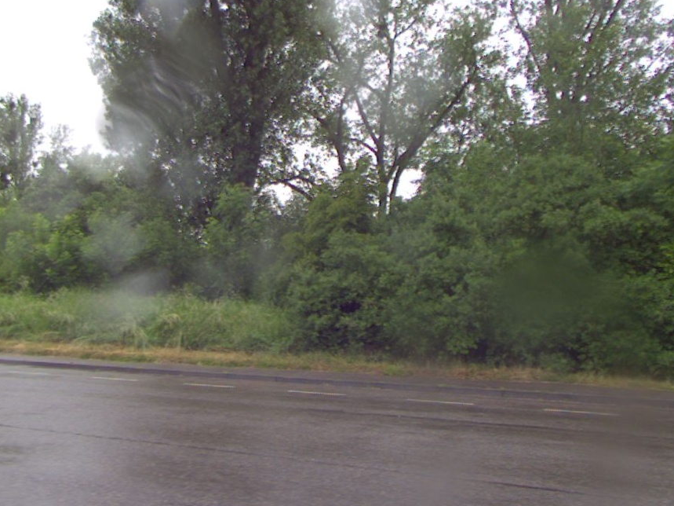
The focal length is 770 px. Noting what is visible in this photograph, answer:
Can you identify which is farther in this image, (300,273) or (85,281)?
(85,281)

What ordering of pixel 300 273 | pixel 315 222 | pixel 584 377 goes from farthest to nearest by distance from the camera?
pixel 315 222
pixel 300 273
pixel 584 377

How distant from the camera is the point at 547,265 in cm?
1586

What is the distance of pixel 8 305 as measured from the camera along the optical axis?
20202 mm

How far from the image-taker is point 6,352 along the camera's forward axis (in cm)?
1643

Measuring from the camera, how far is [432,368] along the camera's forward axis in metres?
15.0

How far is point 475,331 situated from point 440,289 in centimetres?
105

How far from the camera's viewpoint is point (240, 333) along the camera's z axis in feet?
57.0

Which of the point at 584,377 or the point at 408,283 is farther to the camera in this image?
the point at 408,283

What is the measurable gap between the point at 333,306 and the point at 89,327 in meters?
6.47

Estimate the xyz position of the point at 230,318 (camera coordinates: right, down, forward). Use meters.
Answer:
(-2.56, 1.49, 18.20)

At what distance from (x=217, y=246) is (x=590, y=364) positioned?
11.6m

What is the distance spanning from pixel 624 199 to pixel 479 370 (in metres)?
5.06

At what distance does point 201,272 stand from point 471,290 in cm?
1585

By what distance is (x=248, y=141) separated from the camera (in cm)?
3030

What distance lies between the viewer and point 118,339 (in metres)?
18.2

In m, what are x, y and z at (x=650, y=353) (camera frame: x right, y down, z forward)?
(5.54, 1.77, 14.70)

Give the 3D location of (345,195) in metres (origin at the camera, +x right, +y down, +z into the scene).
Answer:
(0.16, -1.29, 18.53)

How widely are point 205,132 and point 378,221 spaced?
1263cm

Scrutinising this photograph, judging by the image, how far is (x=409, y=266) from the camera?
16.9 meters

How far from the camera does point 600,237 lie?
16272mm

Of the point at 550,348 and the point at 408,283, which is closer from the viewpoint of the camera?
the point at 550,348

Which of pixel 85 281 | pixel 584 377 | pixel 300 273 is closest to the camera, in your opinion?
pixel 584 377
